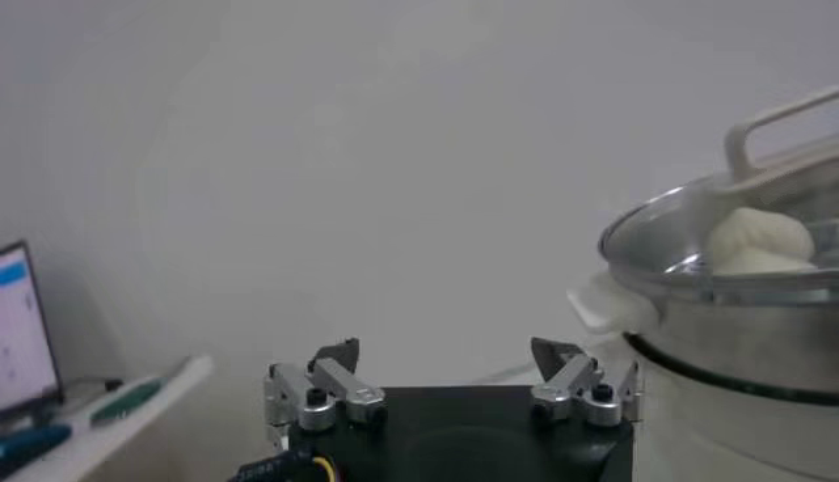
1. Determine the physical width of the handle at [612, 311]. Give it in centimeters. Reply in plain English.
I'd say 4.2 centimetres.
